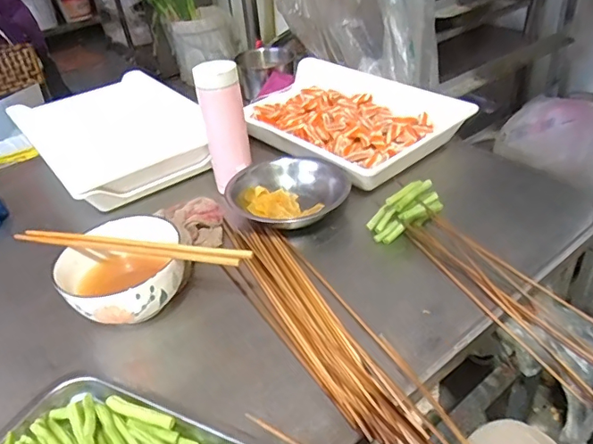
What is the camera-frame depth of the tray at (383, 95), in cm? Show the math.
Edges: (245, 113), (477, 107)
Physical size across the view ~ 40.0 cm
Size in the image = sqrt((477 - 245)**2 + (113 - 107)**2) = 232 px
Focal length ~ 500 px
Distance = focal length * physical size / size in the image = 500 * 40.0 / 232 = 86.2 cm
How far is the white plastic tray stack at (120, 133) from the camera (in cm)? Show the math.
Edges: (45, 162), (202, 116)
Physical size across the view ~ 27.8 cm
Size in the image = sqrt((202 - 45)**2 + (162 - 116)**2) = 164 px
Distance = focal length * physical size / size in the image = 500 * 27.8 / 164 = 84.8 cm
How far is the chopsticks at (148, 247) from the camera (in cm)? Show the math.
Edges: (13, 235), (250, 259)
Physical size across the view ~ 25.0 cm
Size in the image = sqrt((250 - 13)**2 + (259 - 235)**2) = 238 px
Distance = focal length * physical size / size in the image = 500 * 25.0 / 238 = 52.5 cm
